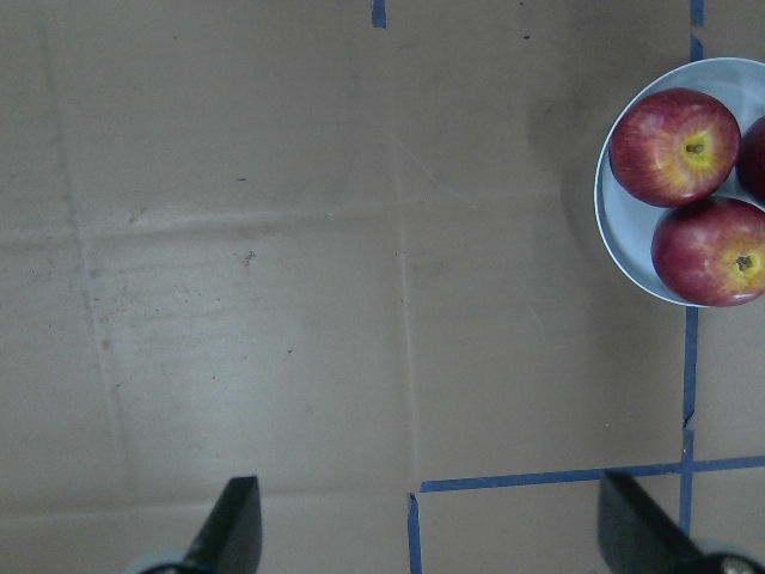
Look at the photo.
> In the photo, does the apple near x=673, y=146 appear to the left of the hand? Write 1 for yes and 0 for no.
0
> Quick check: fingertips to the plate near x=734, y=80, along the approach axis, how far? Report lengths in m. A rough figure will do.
~0.27 meters
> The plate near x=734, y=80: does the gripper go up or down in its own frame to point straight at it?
up
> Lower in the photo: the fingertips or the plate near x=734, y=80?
the fingertips
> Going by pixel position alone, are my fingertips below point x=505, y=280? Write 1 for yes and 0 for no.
1
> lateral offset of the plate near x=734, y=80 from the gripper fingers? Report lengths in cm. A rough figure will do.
right by 24 centimeters
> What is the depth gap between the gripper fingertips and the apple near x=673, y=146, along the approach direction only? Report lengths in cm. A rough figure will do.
~21 centimeters
